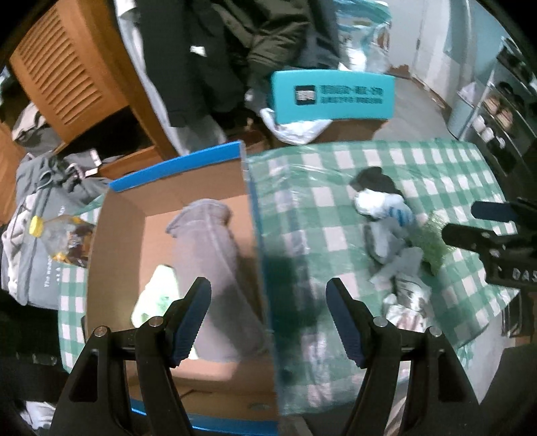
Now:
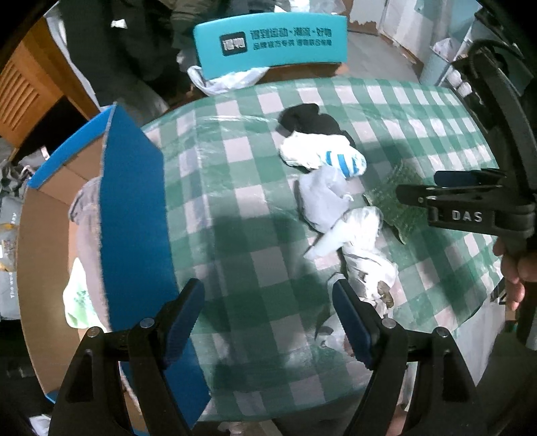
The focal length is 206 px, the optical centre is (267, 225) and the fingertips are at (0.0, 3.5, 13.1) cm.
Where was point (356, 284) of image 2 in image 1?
[405, 299]
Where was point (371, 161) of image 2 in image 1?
[414, 212]
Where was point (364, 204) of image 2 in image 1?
[409, 245]
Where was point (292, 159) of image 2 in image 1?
[364, 209]
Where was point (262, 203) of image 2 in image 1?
[342, 240]
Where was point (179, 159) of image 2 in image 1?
[274, 196]
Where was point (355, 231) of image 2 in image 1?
[406, 264]
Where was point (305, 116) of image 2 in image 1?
[373, 177]
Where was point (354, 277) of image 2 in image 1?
[404, 295]
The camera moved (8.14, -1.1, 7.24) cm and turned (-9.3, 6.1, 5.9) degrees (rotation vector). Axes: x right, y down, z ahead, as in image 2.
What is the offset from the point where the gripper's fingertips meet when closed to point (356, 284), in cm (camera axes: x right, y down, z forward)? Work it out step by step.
Match in image 1: (405, 299)
Lens distortion: too large to triangulate
Estimated depth ≈ 16.8 cm
Right of the camera ≈ 8.0 cm
Down from the camera ≈ 5.3 cm
From the fingertips = (right, down, depth) − fingertips = (8.0, 5.3, 16.8) − (0.0, 3.5, 13.1) = (8.0, 1.8, 3.7) cm
Is that point where the fingertips would close? no
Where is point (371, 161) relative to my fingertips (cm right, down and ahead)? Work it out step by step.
Match in image 1: (414, 212)
Lens distortion: too large to triangulate
Estimated depth ≈ 23.9 cm
Right of the camera ≈ 13.8 cm
Down from the camera ≈ -8.6 cm
From the fingertips = (right, down, depth) − fingertips = (13.8, -8.6, 23.9) − (0.0, 3.5, 13.1) = (13.8, -12.1, 10.8) cm
Is that point where the fingertips would close? no
